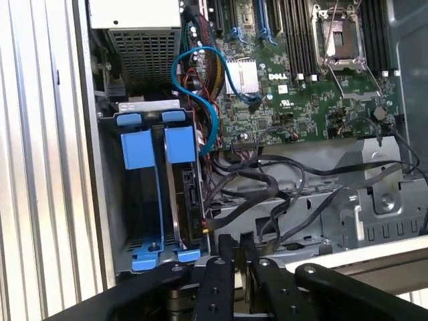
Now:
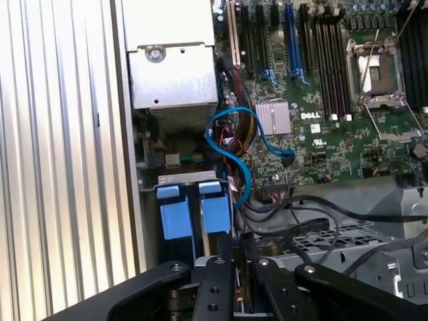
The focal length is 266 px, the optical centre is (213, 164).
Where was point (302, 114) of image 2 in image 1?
[270, 75]
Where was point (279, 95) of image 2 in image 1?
[247, 54]
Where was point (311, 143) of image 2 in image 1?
[279, 103]
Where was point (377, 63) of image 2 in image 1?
[340, 29]
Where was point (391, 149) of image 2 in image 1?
[354, 112]
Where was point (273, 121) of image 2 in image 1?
[242, 79]
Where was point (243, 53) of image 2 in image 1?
[211, 10]
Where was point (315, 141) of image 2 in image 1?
[282, 102]
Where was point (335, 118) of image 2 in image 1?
[301, 78]
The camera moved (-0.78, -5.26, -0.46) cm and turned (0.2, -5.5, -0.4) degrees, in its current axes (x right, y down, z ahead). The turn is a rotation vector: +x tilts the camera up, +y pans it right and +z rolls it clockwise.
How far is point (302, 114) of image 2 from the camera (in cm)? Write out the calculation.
In image 1: (270, 75)
Lens distortion: small
With the camera's turn undone = (270, 75) rotated by (-0.2, 5.5, 0.4) degrees = (298, 74)
Disparity in y = 74 - 114 = -40 px
Pixels from centre = 74 - 164 = -90 px
Depth = (focal length · move down - pixels from centre · move ahead) / disparity = (266 · (-5.26) - (-90) · (-0.46)) / (-40) = (-1399.16 - 41.4) / (-40) = -1440.56 / (-40) = 36.0 cm
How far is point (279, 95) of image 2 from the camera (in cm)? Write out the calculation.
In image 1: (247, 54)
Lens distortion: small
With the camera's turn undone = (247, 54) rotated by (-0.2, 5.5, 0.4) degrees = (274, 54)
Disparity in y = 54 - 95 = -41 px
Pixels from centre = 54 - 164 = -110 px
Depth = (focal length · move down - pixels from centre · move ahead) / disparity = (266 · (-5.26) - (-110) · (-0.46)) / (-41) = (-1399.16 - 50.6) / (-41) = -1449.76 / (-41) = 35.4 cm
